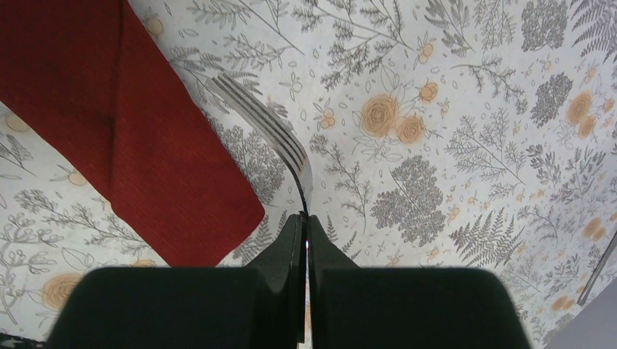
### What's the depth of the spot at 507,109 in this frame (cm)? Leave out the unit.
34.2

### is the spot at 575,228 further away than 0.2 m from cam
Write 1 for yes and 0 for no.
1

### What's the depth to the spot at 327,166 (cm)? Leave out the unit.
29.2

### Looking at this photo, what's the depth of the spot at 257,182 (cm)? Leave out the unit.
27.2

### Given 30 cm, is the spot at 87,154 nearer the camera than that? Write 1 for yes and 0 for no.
1

